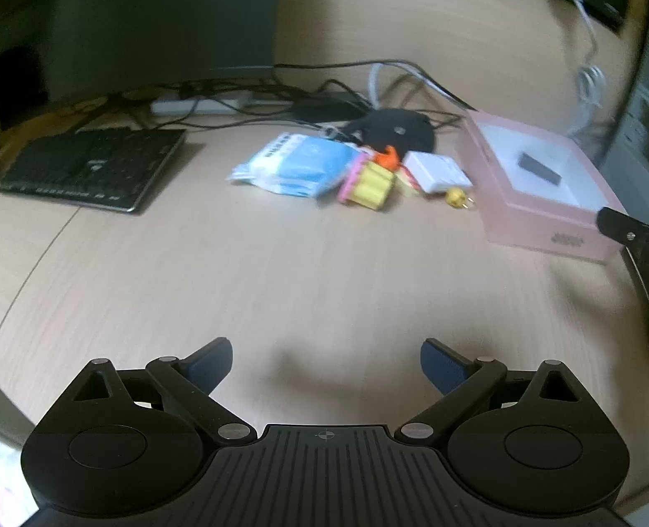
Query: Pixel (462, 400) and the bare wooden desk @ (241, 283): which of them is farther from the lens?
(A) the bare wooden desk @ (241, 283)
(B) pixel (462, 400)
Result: A
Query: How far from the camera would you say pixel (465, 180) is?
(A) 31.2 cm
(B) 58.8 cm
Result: A
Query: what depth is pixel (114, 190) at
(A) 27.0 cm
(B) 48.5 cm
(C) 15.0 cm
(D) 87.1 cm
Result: A
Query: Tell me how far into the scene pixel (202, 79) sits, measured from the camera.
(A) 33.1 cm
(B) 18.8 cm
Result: A
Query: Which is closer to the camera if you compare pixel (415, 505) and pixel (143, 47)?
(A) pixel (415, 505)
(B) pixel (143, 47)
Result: A
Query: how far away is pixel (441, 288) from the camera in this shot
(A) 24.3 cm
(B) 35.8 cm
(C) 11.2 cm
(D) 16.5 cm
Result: A
